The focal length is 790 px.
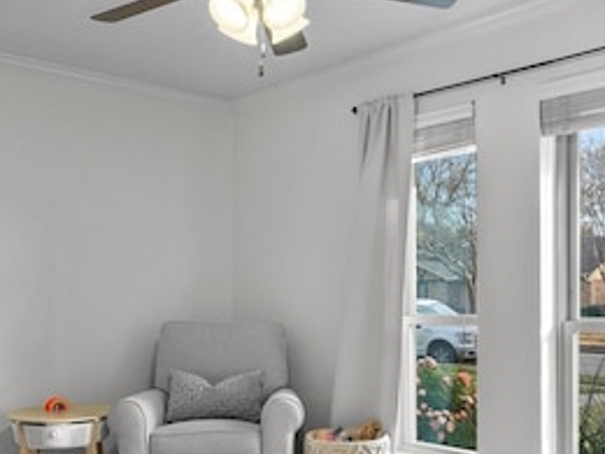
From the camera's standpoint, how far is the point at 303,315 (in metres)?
4.60

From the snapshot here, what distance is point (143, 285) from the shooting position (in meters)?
4.69

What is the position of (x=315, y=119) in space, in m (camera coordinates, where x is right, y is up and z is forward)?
(0.07, 0.60, 4.60)

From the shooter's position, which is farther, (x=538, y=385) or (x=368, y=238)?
(x=368, y=238)

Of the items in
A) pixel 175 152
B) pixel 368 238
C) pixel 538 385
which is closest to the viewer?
pixel 538 385

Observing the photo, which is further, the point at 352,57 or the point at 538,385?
the point at 352,57

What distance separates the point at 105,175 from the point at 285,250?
1130mm

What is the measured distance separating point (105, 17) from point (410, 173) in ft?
6.09

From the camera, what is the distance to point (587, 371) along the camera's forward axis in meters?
3.49

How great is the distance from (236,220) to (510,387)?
2.19 meters

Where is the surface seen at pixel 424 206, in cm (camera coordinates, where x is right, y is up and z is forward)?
(64, 10, 423)

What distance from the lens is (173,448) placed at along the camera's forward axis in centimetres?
369

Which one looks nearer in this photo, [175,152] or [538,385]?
[538,385]

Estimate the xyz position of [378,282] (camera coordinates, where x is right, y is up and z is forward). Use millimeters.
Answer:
(390, -297, 4124)

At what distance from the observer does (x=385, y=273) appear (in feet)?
13.4

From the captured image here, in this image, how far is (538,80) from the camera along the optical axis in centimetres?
358

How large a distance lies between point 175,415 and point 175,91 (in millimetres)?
1975

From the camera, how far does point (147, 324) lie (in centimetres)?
470

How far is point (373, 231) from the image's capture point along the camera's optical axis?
4.13 meters

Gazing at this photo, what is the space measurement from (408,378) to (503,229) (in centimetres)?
101

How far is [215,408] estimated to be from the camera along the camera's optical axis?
4094mm

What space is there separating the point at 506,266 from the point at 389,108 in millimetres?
1043

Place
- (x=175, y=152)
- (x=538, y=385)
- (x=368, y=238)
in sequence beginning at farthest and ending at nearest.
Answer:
1. (x=175, y=152)
2. (x=368, y=238)
3. (x=538, y=385)
